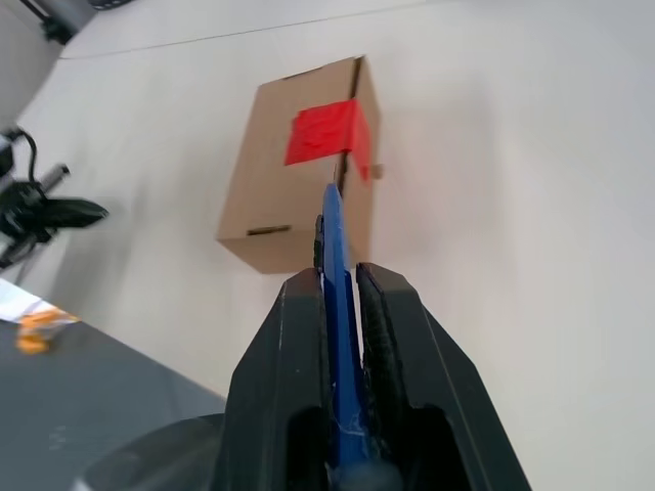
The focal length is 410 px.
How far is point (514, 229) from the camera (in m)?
0.25
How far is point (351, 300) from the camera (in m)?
0.08
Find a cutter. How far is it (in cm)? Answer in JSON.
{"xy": [336, 246], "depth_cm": 9.4}
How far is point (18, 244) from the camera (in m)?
0.37
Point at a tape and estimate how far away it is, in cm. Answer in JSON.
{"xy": [328, 130], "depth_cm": 26.5}
